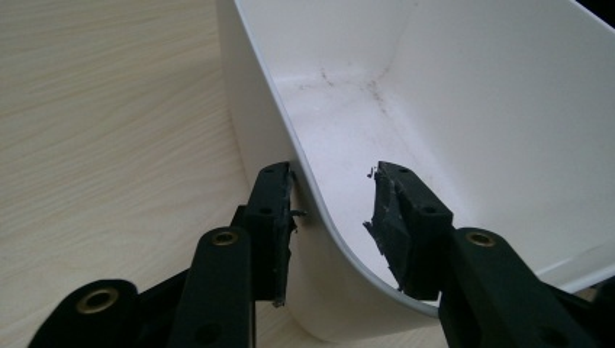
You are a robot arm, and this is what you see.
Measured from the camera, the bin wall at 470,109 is 276 mm away.
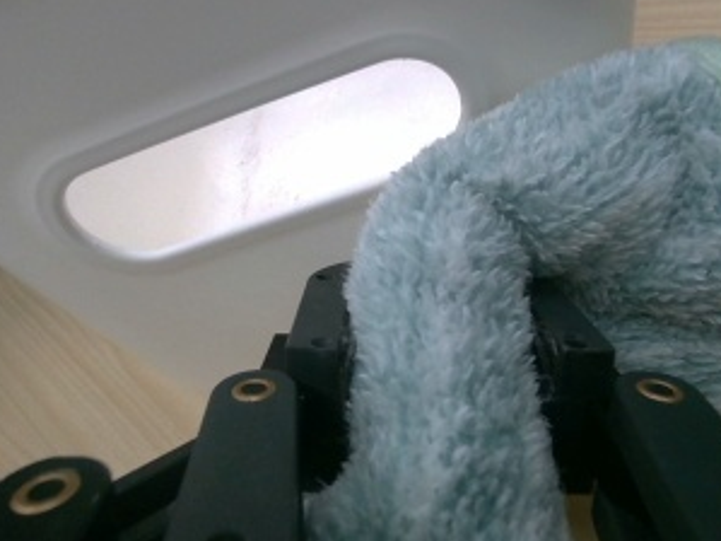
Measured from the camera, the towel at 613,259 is 83 mm away.
